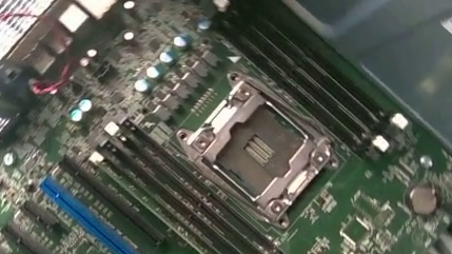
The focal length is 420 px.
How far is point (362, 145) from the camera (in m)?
0.298
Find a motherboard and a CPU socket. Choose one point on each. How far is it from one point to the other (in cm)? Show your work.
Motherboard: at (208, 145), depth ≈ 29.4 cm
CPU socket: at (266, 156), depth ≈ 30.1 cm
Offset across the image ≈ 4.3 cm
Depth offset = 30.1 - 29.4 = 0.7 cm
Distance = sqrt(offset across the image^2 + depth offset^2) = sqrt(4.3^2 + 0.7^2) = 4.4 cm
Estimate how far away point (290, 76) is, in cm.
30.2
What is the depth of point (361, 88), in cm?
30.4
